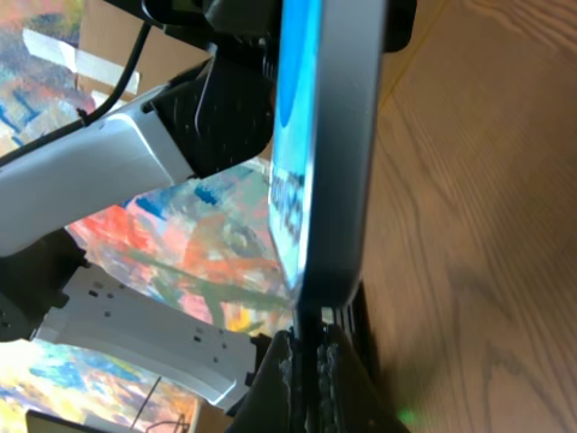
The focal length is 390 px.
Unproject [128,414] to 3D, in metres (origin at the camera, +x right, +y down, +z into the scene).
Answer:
(-0.691, 0.853, 1.690)

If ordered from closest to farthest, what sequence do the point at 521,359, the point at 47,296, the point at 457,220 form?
the point at 521,359, the point at 47,296, the point at 457,220

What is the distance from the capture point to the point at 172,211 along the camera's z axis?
3.334 feet

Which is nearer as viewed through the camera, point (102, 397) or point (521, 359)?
point (521, 359)

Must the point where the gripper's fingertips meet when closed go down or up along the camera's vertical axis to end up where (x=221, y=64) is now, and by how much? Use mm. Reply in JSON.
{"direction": "up", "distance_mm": 119}

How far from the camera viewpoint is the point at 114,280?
368mm

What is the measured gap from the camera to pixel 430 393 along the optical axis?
14.83 inches

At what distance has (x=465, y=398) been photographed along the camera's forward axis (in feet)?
1.097

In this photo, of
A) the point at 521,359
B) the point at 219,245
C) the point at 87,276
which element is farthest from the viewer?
the point at 219,245

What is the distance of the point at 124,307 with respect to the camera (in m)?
0.359

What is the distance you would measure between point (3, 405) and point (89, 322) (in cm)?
186.5

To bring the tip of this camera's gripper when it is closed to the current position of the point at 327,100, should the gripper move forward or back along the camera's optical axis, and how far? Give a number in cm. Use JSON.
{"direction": "back", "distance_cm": 5.3}

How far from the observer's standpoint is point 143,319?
363 mm

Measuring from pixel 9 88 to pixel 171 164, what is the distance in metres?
0.799

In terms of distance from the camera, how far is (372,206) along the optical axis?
2.200 ft

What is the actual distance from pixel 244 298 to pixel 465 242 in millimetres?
878

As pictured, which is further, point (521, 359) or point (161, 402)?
point (161, 402)

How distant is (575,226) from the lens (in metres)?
0.292

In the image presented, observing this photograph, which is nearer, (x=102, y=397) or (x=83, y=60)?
(x=83, y=60)

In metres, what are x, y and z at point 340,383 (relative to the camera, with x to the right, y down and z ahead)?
(0.009, 0.028, 0.066)

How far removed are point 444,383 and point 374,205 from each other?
34.6 centimetres

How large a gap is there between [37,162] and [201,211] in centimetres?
75.5

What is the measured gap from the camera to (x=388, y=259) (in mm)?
551

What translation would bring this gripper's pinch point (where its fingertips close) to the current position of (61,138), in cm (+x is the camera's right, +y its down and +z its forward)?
(-15.1, -8.6, 16.4)

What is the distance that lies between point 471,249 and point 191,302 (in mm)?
985

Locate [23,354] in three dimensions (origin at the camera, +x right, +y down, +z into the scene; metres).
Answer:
(-0.991, 0.515, 1.471)

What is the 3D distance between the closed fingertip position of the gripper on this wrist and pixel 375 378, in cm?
43.0
